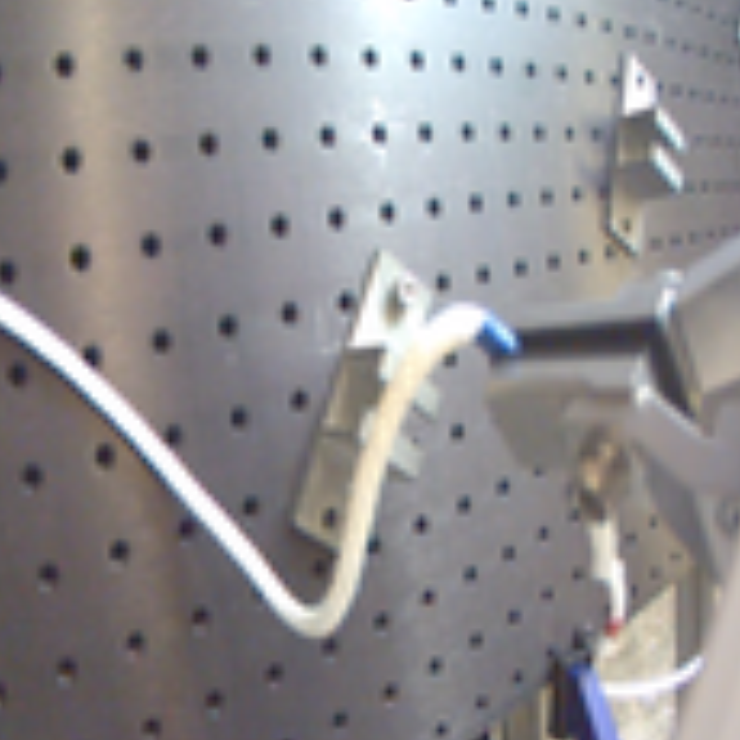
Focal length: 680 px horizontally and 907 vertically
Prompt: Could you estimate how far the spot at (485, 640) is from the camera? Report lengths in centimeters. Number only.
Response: 30.2

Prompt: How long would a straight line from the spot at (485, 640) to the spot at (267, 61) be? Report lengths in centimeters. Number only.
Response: 21.3

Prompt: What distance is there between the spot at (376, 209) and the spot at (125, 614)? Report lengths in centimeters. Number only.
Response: 15.0

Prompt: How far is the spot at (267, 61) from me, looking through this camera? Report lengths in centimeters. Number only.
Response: 24.9

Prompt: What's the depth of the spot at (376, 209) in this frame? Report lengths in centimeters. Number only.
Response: 27.0

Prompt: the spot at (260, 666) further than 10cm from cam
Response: Yes

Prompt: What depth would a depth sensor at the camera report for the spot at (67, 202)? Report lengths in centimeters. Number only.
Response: 20.1

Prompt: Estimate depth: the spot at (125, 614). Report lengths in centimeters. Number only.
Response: 21.1

